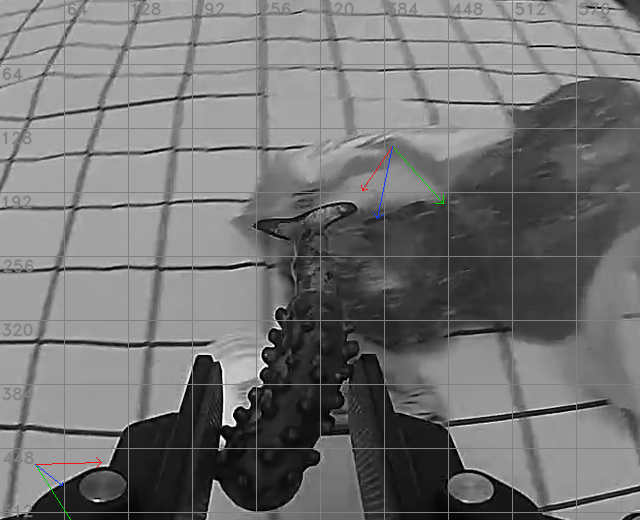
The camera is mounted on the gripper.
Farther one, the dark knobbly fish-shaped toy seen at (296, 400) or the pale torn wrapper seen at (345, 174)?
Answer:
The pale torn wrapper
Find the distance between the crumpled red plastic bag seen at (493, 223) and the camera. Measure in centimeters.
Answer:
About 21.0 centimetres
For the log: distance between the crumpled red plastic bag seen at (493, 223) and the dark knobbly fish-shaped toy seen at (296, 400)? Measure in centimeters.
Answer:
About 11.8 centimetres
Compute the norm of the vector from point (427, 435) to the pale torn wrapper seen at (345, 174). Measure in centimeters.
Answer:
About 14.3 centimetres
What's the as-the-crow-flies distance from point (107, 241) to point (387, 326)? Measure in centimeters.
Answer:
About 13.4 centimetres
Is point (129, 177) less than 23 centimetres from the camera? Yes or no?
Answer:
No
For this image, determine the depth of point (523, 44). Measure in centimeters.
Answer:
About 39.2 centimetres
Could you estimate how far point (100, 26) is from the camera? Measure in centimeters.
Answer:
About 39.3 centimetres
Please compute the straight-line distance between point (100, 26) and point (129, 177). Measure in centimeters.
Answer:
About 17.7 centimetres
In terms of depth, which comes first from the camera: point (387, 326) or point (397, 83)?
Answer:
Point (387, 326)
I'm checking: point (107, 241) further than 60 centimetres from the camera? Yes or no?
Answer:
No
